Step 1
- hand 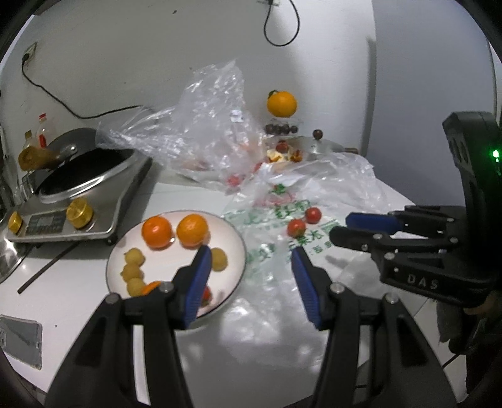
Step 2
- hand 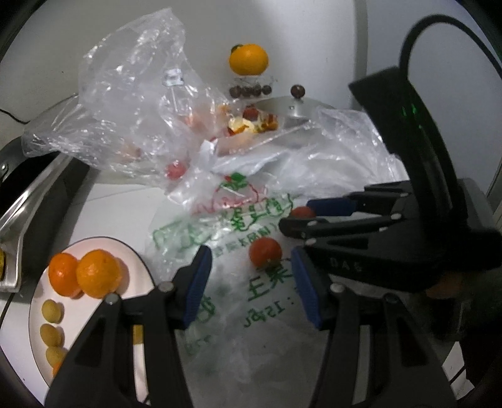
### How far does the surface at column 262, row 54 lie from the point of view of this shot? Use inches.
14.1

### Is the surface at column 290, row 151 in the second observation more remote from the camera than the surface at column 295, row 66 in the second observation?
Nope.

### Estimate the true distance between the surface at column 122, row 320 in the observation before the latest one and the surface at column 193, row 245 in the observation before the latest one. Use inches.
7.2

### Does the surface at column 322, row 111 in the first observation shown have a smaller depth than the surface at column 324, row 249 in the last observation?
Nope.

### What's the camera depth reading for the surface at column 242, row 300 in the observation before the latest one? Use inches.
7.4

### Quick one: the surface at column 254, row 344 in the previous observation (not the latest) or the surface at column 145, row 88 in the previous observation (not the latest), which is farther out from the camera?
surface at column 145, row 88 in the previous observation (not the latest)

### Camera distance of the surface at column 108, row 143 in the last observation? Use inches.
9.2

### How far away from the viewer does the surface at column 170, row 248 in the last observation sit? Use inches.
6.5

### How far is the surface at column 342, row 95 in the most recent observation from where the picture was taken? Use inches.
26.4

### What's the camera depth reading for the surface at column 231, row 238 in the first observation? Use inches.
9.6

